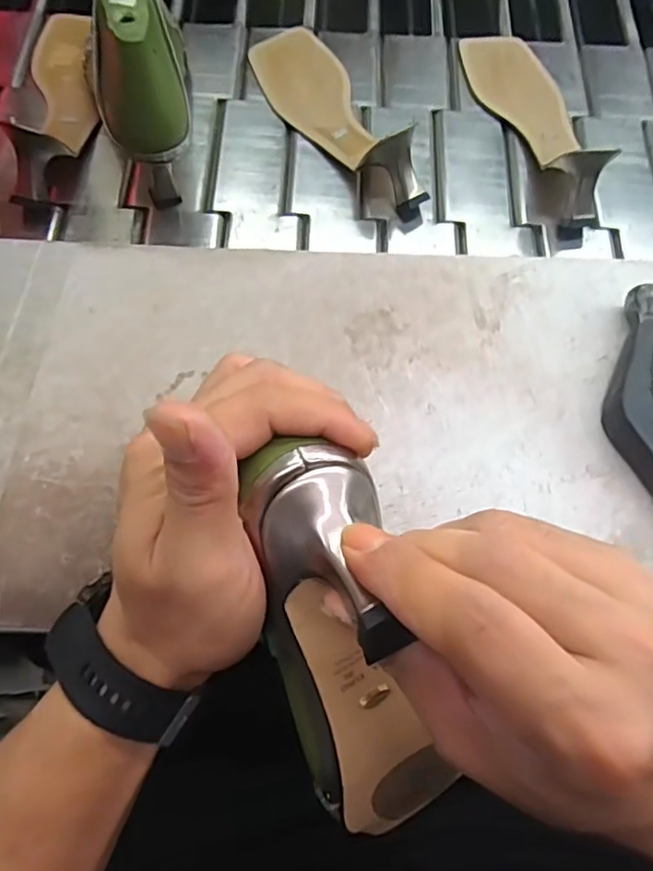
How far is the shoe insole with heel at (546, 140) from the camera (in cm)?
50.3
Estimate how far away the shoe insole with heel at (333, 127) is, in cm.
49.3
